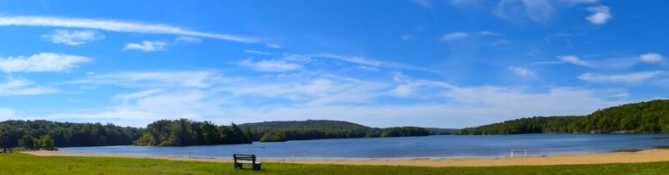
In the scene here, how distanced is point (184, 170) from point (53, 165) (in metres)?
5.97

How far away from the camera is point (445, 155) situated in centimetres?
5859

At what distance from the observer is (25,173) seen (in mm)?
18864

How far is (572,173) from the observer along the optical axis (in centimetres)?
2068

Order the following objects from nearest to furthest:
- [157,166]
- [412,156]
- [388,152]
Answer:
[157,166] → [412,156] → [388,152]

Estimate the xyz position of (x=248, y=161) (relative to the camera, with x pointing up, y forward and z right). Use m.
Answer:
(-3.87, 29.02, -4.43)

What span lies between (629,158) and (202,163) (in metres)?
26.1

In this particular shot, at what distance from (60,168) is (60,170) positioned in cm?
139

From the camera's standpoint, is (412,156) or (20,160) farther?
(412,156)

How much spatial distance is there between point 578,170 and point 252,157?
47.9 ft

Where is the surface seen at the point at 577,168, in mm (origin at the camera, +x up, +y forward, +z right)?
(-3459, 23125, 10357)

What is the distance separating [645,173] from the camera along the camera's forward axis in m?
19.3

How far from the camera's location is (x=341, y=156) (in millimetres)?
62677

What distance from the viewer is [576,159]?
36.1 meters

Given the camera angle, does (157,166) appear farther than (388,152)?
No

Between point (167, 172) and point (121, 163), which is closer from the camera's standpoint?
point (167, 172)

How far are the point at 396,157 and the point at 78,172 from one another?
3915cm

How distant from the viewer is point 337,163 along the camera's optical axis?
3469cm

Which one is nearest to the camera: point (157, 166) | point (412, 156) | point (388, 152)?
point (157, 166)

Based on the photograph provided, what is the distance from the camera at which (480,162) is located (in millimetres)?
33317

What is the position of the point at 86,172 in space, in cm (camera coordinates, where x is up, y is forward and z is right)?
(-310, 2052, -895)

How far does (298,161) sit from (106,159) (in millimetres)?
12875

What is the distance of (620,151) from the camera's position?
54.3 meters
